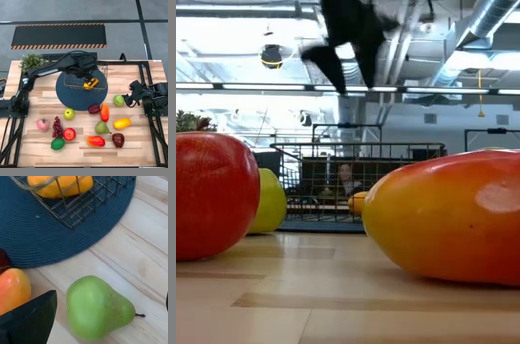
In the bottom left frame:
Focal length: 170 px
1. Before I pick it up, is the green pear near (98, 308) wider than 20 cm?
No.
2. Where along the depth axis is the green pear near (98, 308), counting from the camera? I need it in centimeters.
~17.4 cm.
